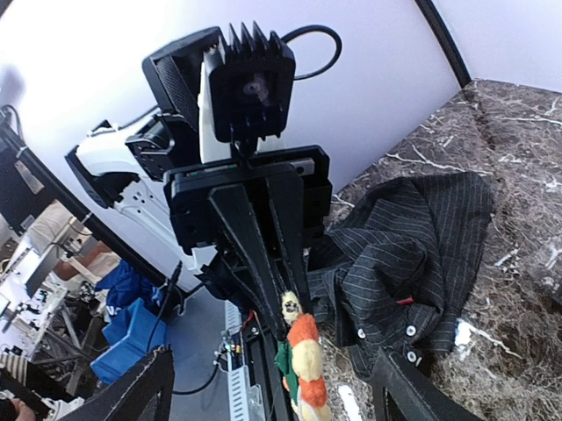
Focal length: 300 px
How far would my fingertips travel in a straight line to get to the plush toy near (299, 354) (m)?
0.018 m
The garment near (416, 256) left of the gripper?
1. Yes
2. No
2. No
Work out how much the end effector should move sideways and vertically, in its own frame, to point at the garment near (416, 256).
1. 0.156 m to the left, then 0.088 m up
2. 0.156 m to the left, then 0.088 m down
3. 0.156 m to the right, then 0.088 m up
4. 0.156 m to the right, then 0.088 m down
4. 0.156 m to the right, then 0.088 m down
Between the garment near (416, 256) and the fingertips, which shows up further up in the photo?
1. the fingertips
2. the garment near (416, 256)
2. the garment near (416, 256)
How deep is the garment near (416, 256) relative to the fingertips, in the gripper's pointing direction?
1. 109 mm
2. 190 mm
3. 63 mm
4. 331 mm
2. 190 mm
